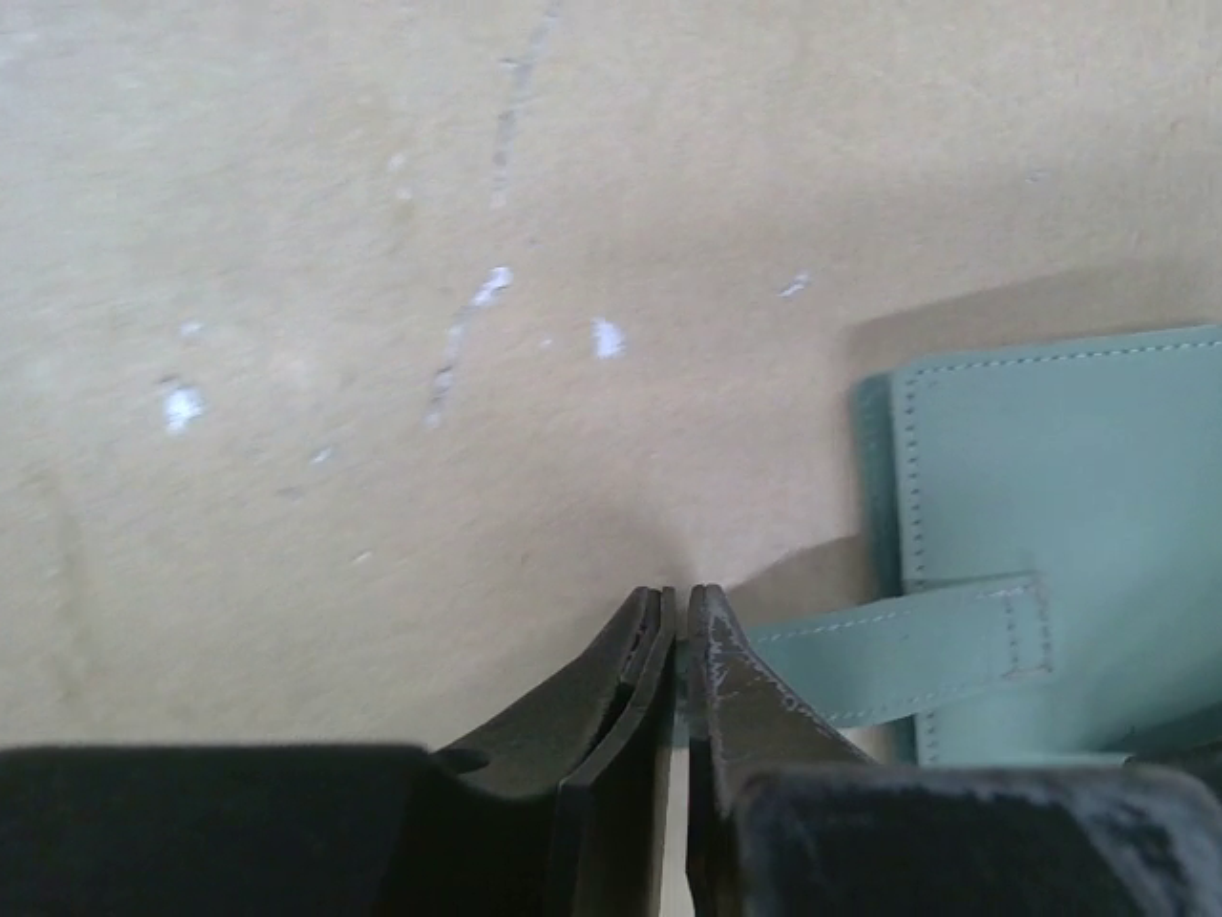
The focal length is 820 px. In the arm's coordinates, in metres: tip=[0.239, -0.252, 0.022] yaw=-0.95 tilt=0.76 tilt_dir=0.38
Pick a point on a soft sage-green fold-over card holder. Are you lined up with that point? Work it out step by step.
Soft sage-green fold-over card holder: pixel (1074, 459)
Going straight down, the gripper lands at: (671, 590)
Error right in the image ≈ 0.071 m
Error up in the image ≈ 0.027 m
Image right, in the arm's axes = (cos(yaw), sin(yaw)) = (cos(-0.95), sin(-0.95)) = (0.582, -0.813)
Image up, in the arm's axes = (-sin(yaw), cos(yaw)) = (0.813, 0.582)
Move = error right × image right + error up × image up = 0.071 × (0.582, -0.813) + 0.027 × (0.813, 0.582) = (0.063, -0.042) m
Target = tip + move = (0.239, -0.252) + (0.063, -0.042) = (0.302, -0.294) m
Length of the move = √(0.063² + (-0.042)²) = 0.076 m
Lined up (within 0.02 m)? 0.076 ≥ 0.02, so no
